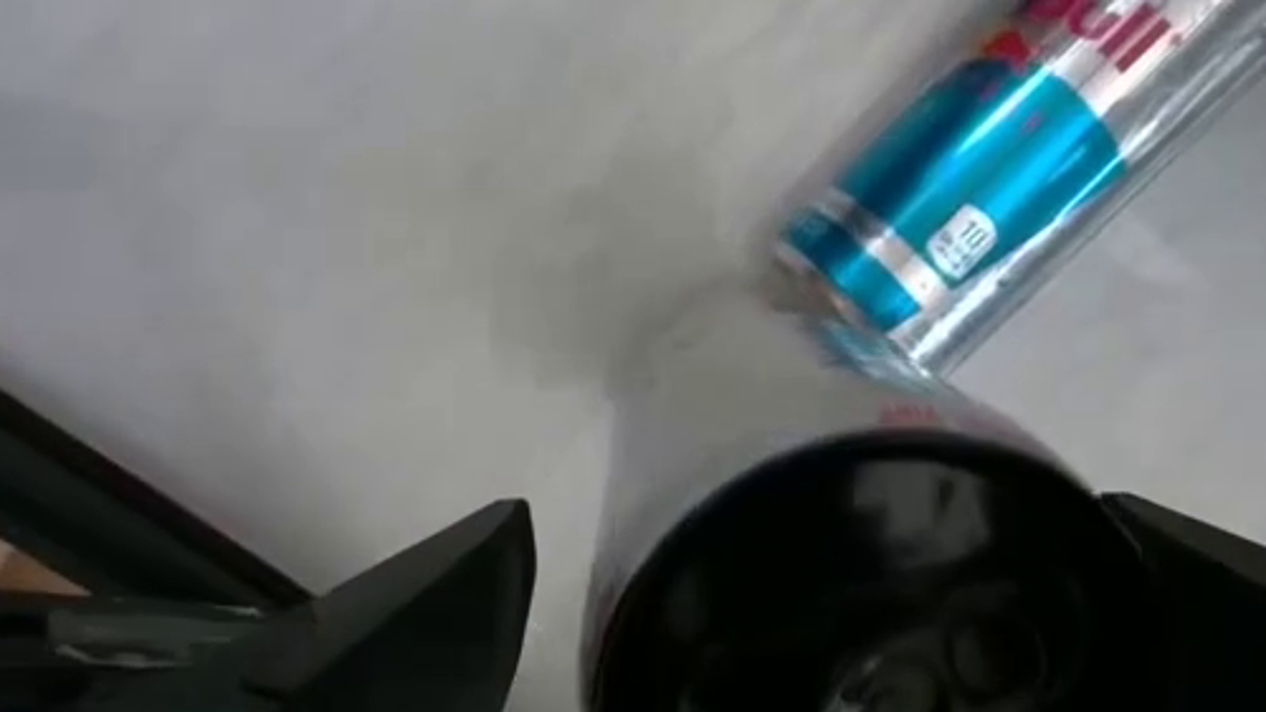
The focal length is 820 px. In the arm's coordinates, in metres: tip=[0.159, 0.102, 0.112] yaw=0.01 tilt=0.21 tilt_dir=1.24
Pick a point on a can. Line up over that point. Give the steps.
Can: at (1049, 122)
Going straight down, the gripper lands at: (814, 545)
Error right in the image ≈ 0.060 m
Error up in the image ≈ 0.067 m
Image right, in the arm's axes = (cos(yaw), sin(yaw)) = (cos(0.01), sin(0.01)) = (1.000, 0.010)
Image up, in the arm's axes = (-sin(yaw), cos(yaw)) = (-0.010, 1.000)
Move = error right · image right + error up · image up = 0.060 · (1.000, 0.010) + 0.067 · (-0.010, 1.000) = (0.059, 0.068) m
Target = tip + move = (0.159, 0.102) + (0.059, 0.068) = (0.218, 0.170) m
Distance to move = √(0.059² + 0.068²) = 0.090 m
Already lined up (within 0.02 m)? 0.090 ≥ 0.02, so no
